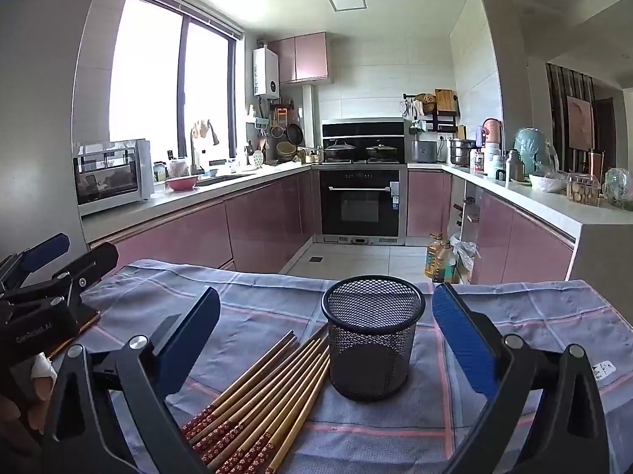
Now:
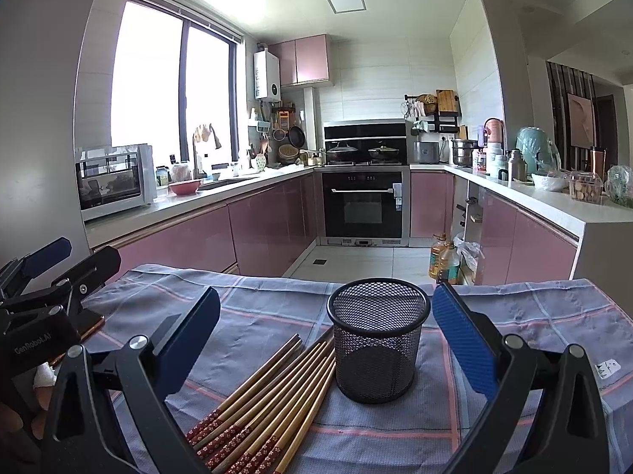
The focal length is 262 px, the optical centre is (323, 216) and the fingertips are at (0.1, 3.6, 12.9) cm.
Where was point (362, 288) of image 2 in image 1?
[357, 285]
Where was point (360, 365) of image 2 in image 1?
[355, 362]
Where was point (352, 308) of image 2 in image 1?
[347, 305]
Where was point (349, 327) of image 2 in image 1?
[343, 324]
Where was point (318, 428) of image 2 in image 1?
[311, 425]
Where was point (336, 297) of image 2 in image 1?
[331, 294]
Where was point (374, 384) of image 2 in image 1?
[367, 381]
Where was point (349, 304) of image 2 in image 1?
[343, 301]
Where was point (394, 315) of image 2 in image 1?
[389, 313]
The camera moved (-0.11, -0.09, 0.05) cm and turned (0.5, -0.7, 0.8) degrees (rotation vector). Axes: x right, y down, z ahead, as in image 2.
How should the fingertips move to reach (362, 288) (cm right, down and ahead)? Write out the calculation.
Same point in image 1: (357, 285)
Lens distortion: small
Corrected for the turn = (357, 285) rotated by (-0.5, 0.7, -0.8) degrees = (361, 287)
Shift in x = 361 - 362 = -1 px, too small to triangulate
Depth by eye ≈ 24.6 cm
Right of the camera ≈ 3.8 cm
Down from the camera ≈ 7.0 cm
Offset = (right, down, depth) - fingertips = (3.8, 7.0, 24.6) - (0.1, 3.6, 12.9) = (3.7, 3.4, 11.7) cm
Between the fingers? no
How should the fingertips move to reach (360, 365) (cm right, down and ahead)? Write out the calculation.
Same point in image 1: (355, 362)
Lens distortion: too large to triangulate
Depth by eye ≈ 19.3 cm
Right of the camera ≈ 3.1 cm
Down from the camera ≈ 12.6 cm
Offset = (right, down, depth) - fingertips = (3.1, 12.6, 19.3) - (0.1, 3.6, 12.9) = (3.0, 9.0, 6.4) cm
Between the fingers? no
